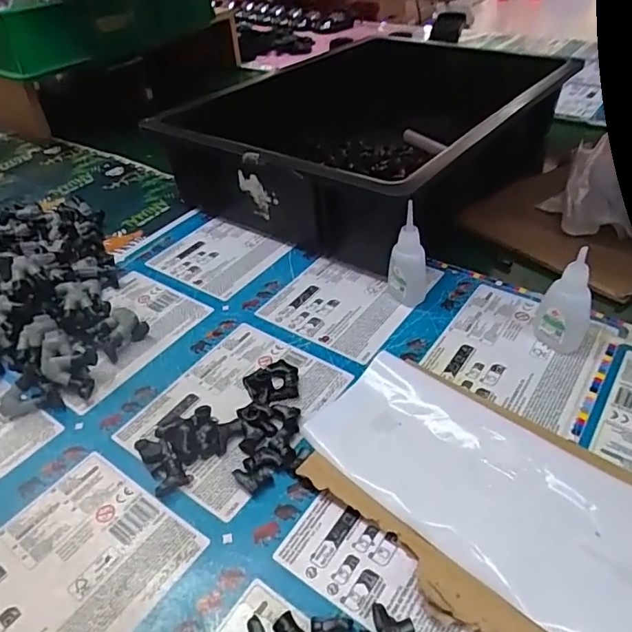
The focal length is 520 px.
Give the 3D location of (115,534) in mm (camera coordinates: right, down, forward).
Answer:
(-114, 125, 295)

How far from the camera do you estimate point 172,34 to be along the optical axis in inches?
31.08

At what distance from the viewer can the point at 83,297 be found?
423 mm

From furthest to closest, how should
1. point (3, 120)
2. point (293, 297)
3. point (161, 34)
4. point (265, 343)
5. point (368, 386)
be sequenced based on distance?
point (3, 120), point (161, 34), point (293, 297), point (265, 343), point (368, 386)

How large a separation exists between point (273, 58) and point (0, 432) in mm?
950

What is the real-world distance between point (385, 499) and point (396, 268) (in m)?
0.189

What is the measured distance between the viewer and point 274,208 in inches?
19.16

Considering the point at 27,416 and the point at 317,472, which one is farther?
the point at 27,416

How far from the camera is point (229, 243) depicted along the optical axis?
513mm

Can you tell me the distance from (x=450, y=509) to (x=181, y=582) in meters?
0.148

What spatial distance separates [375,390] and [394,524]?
0.087 m

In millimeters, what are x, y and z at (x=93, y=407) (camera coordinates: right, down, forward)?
(-156, 64, 364)

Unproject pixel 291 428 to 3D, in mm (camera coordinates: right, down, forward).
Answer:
(-16, 73, 334)

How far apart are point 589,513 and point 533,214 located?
0.326 m

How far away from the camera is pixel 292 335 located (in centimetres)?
40.9

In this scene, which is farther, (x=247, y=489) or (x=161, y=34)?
(x=161, y=34)

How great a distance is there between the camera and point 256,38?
1.057m

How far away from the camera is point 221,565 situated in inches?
10.85

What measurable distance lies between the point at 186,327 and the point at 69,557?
0.188m

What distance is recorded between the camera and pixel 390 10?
124.3cm

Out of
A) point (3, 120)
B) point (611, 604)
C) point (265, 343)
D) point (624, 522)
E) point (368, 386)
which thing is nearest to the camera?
point (611, 604)

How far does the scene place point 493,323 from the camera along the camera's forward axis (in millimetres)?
399

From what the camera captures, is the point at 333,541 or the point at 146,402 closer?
the point at 333,541
